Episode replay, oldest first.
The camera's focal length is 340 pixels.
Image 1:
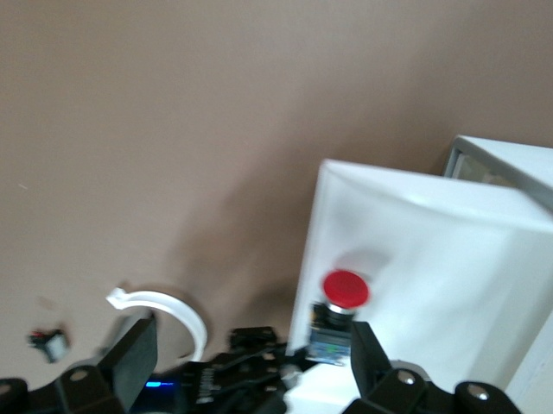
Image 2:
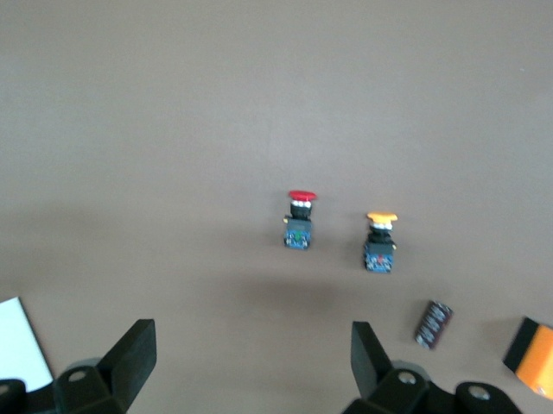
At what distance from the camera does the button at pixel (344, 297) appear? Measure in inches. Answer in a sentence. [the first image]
The depth of the button at pixel (344, 297) is 10.3 in.

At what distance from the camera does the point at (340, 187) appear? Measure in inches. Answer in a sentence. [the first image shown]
Judging by eye, the point at (340, 187) is 10.1 in from the camera.

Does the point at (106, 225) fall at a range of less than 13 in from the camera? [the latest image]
no

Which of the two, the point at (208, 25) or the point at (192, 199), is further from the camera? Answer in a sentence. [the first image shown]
Between the point at (192, 199) and the point at (208, 25), the one that lies farther from the camera is the point at (192, 199).

